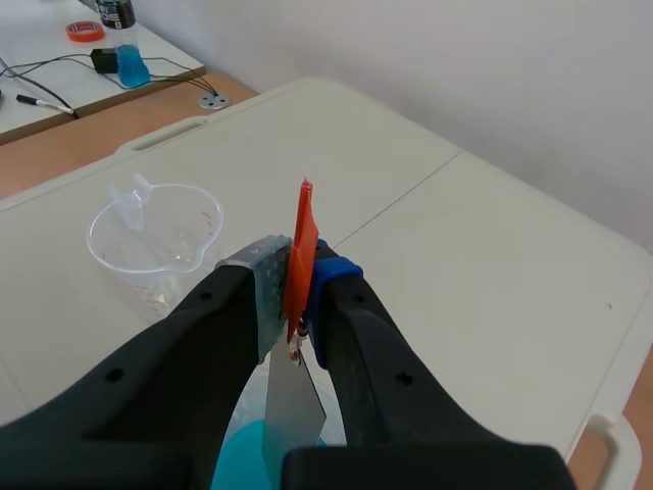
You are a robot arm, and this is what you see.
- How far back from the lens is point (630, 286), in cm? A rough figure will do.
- 41 centimeters
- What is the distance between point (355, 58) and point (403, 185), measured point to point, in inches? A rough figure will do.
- 15 inches
